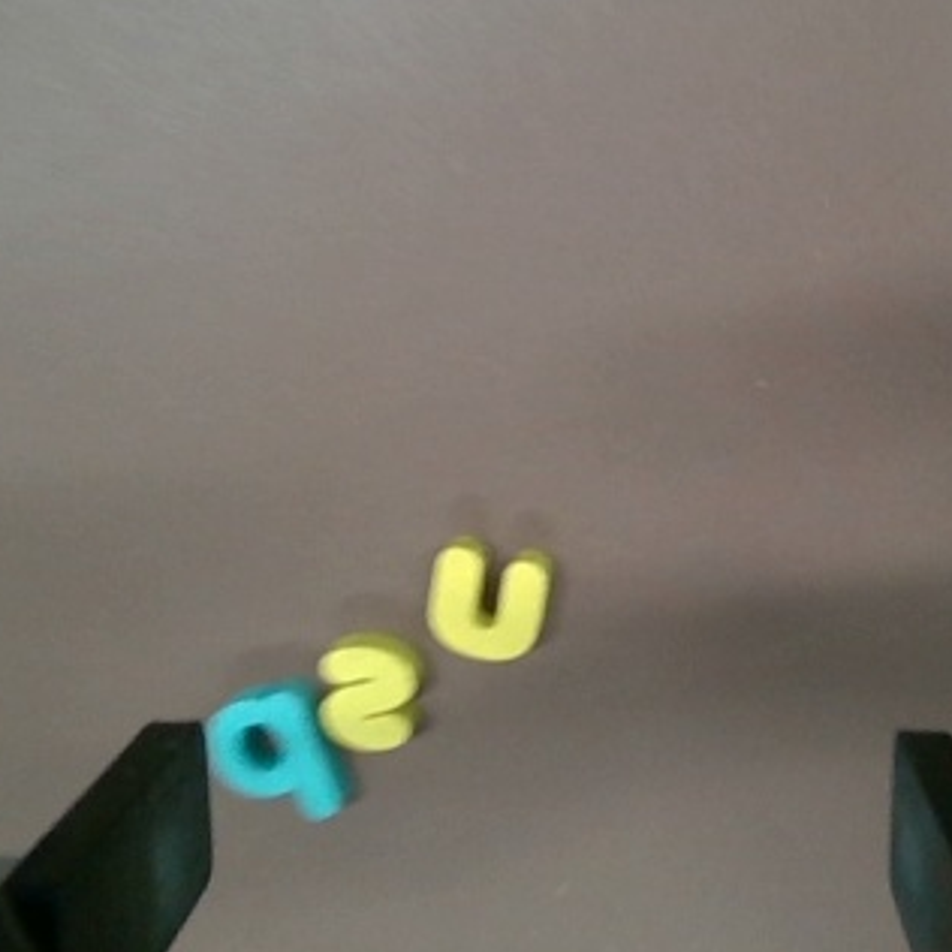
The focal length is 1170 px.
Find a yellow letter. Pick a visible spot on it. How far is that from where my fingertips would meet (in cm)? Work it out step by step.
Where the fingertips would meet: at (560, 757), depth ≈ 16.4 cm
Yellow letter: at (465, 628), depth ≈ 24.7 cm
Ahead = object depth - fingertip depth = 24.7 - 16.4 = 8.3 cm
Right of the fingertips ≈ -2.6 cm
Down from the fingertips ≈ 0.3 cm
Straight-line distance = sqrt(ahead^2 + right^2 + down^2) = sqrt(8.3^2 + (-2.6)^2 + 0.3^2) = 8.7 cm
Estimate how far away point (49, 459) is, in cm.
25.9
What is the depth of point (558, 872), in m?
0.268
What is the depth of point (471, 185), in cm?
23.9
